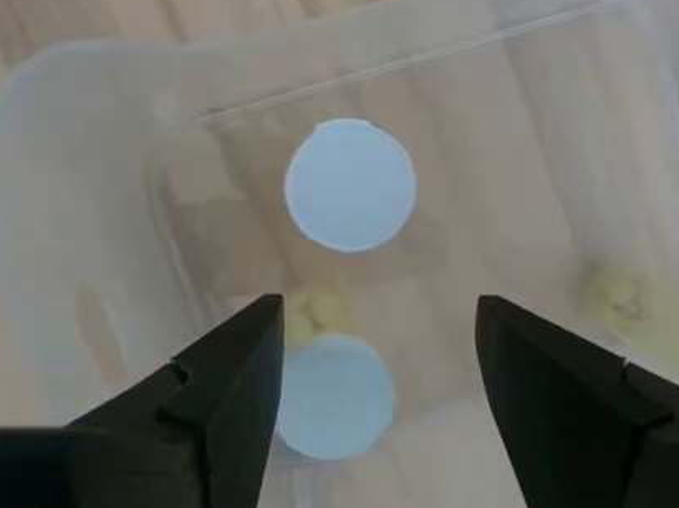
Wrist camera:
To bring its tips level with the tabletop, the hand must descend 7.0 centimetres.
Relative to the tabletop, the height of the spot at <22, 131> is 0.0 centimetres.
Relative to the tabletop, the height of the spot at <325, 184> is 6.7 centimetres.
